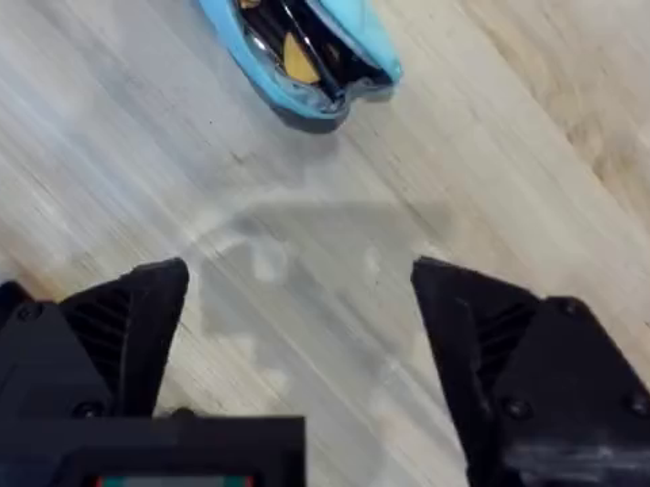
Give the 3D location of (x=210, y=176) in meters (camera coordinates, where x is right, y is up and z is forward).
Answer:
(-0.091, 0.053, 0.389)

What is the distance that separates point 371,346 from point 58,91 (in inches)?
12.70

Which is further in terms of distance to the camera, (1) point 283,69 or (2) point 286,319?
(2) point 286,319

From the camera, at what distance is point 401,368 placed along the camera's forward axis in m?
0.426

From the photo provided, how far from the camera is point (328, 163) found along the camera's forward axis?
0.397m

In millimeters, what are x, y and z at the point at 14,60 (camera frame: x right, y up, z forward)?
(-237, 140, 363)

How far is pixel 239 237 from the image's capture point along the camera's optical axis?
1.303ft

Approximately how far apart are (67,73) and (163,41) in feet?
0.256

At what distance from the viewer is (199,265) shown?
397 mm

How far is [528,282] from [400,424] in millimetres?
163

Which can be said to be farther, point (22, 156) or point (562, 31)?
point (562, 31)

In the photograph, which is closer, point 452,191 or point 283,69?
point 283,69

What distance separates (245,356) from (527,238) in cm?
25.4

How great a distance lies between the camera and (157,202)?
1.270 feet

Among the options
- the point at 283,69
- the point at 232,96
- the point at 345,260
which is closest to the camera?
the point at 283,69

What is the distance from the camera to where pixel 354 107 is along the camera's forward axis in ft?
1.291

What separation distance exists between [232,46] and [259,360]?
24.6cm

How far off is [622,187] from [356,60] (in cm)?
25.0

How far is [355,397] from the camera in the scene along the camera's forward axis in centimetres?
42.5

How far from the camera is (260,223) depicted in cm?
39.8

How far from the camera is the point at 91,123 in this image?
374 millimetres

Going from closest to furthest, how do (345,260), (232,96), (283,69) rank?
(283,69)
(232,96)
(345,260)

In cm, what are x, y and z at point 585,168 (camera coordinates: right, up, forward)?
(21.4, 6.2, 42.0)
